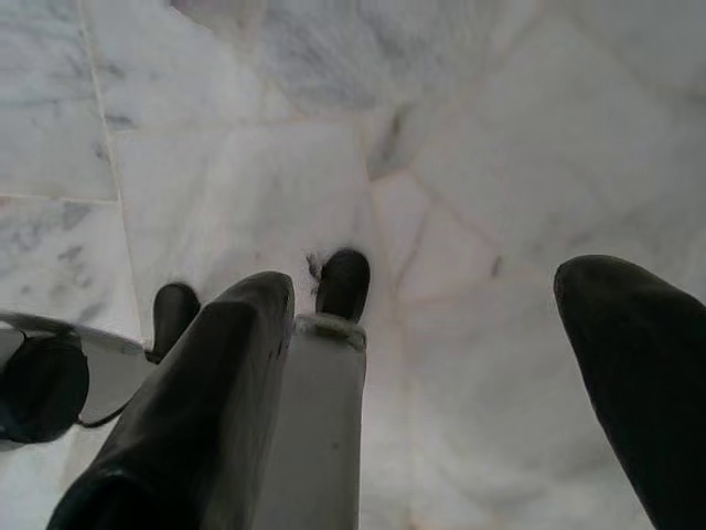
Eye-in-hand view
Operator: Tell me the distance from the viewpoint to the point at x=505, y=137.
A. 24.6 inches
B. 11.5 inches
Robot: A.
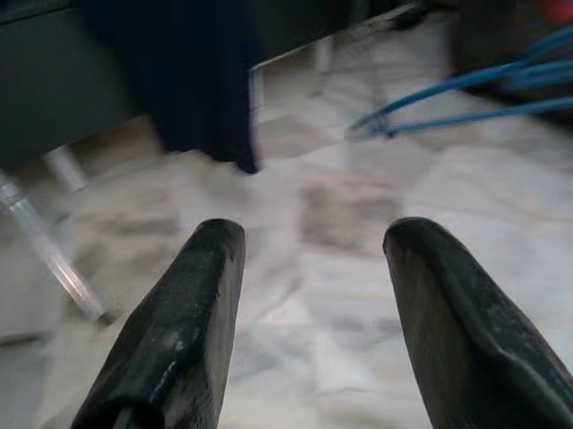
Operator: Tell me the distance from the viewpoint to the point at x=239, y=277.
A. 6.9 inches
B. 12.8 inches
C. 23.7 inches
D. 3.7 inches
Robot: D.
